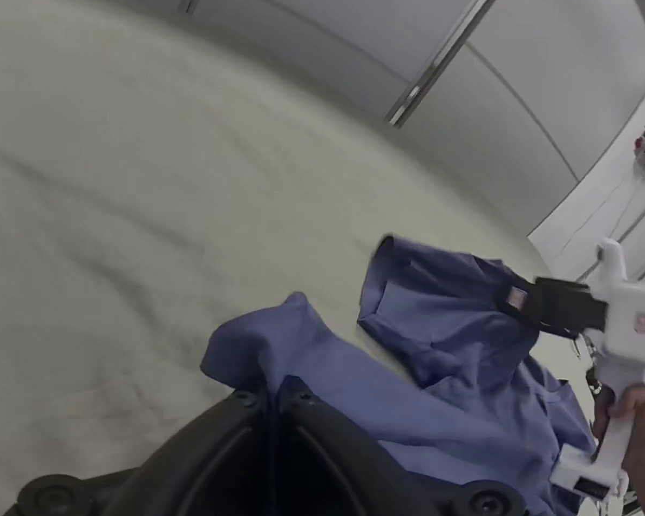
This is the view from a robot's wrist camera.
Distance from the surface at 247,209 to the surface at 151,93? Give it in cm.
Roughly 18.4 cm in a straight line.
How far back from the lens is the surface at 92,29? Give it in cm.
It's 28.6 cm away.
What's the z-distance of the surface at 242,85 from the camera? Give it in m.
Its depth is about 0.405 m.
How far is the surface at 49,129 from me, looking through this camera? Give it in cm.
Somewhere near 16.0 cm.
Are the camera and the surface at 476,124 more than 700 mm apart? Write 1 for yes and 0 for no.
1
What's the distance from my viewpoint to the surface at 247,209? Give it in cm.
The depth is 24.1 cm.
